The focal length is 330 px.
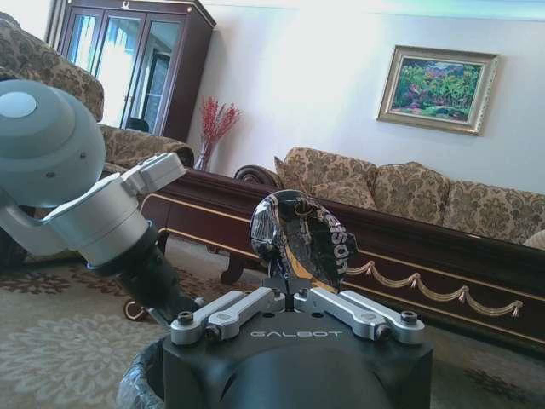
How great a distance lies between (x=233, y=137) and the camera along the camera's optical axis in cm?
327.7

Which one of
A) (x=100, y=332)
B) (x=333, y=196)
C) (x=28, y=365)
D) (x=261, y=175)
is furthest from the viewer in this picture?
(x=333, y=196)

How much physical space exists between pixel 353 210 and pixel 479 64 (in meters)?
2.593

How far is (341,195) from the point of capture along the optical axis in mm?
2397

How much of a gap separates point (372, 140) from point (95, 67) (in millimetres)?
2782

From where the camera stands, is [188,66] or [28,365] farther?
[188,66]

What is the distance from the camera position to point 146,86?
3.208m

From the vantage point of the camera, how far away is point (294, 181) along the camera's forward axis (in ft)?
7.580

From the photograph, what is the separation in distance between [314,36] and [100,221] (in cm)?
325.6

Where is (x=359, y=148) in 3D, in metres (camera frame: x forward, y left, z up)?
(2.911, -0.792, 0.507)

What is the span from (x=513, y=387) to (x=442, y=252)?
0.901m

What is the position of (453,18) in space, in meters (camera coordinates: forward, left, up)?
(2.722, -1.517, 1.551)

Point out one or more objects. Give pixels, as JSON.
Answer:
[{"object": "shiny dark wrapper", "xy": [300, 239]}]

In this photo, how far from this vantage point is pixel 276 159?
2.357 metres

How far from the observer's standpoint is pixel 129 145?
182.9cm

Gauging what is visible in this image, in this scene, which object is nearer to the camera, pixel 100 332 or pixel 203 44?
pixel 100 332

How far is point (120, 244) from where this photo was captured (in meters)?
0.284

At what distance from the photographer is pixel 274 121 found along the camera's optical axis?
3154mm
